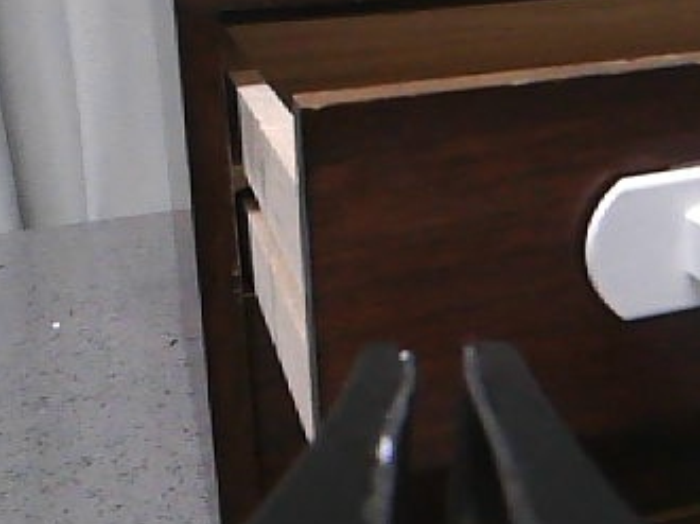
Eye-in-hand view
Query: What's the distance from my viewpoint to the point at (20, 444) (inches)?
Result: Close to 19.9in.
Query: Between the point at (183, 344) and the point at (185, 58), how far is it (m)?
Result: Around 0.333m.
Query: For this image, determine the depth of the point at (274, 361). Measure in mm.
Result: Roughly 316mm from the viewpoint.
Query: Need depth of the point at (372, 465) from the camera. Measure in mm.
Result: Approximately 88mm.
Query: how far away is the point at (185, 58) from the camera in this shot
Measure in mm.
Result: I'd say 277mm.
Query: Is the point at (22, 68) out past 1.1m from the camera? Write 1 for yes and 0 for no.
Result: 0
